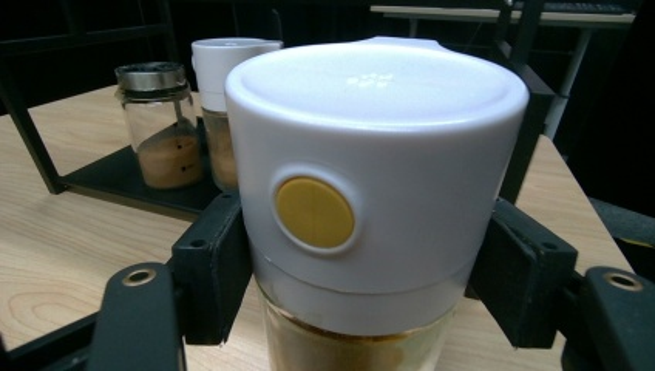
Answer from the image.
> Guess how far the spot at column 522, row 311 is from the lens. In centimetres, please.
The spot at column 522, row 311 lies at roughly 6.5 cm from the camera.
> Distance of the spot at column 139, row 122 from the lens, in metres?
The distance from the camera to the spot at column 139, row 122 is 0.256 m.
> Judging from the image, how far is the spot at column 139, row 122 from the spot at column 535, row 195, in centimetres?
A straight line from the spot at column 139, row 122 to the spot at column 535, row 195 would be 35.4 cm long.
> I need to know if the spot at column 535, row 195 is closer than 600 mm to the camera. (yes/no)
yes
